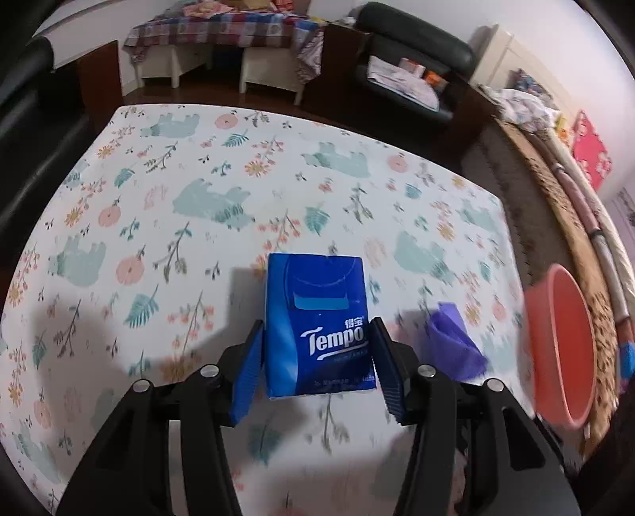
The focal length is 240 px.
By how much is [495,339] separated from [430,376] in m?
0.157

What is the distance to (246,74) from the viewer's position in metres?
1.043

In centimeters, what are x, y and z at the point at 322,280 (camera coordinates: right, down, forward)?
(0.2, 1.0, 12.3)

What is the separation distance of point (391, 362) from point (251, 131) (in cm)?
22.6

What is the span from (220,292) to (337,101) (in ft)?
4.031

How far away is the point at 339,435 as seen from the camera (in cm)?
11.2

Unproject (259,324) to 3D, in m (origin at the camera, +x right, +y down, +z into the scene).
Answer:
(-0.028, 0.030, 0.112)

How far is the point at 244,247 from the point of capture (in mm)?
155

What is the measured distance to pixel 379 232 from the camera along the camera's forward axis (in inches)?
7.48

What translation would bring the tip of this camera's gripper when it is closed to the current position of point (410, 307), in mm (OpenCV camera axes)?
(66, -2, 34)

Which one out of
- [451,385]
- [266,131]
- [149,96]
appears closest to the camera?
[451,385]

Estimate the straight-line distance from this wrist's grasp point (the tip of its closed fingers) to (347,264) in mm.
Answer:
37

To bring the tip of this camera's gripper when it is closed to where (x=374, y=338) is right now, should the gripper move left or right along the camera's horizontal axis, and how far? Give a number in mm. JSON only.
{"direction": "right", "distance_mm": 26}

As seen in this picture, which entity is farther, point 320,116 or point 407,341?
point 320,116

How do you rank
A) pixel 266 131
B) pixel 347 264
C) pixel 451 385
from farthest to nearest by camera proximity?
pixel 266 131
pixel 347 264
pixel 451 385

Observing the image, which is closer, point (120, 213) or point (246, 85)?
point (120, 213)

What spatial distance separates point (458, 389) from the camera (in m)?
0.069

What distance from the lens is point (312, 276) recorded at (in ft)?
0.406

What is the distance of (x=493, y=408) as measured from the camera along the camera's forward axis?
0.167 ft

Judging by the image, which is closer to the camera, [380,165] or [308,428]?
[308,428]

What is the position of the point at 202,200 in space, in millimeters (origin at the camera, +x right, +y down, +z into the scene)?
(-86, -46, 164)

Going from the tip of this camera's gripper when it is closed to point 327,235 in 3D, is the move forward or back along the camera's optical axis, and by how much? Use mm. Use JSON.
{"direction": "forward", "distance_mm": 44}

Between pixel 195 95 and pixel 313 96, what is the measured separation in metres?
0.723

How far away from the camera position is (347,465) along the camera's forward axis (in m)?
0.102

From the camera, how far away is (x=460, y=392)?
0.222 ft

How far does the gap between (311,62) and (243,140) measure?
3.451ft
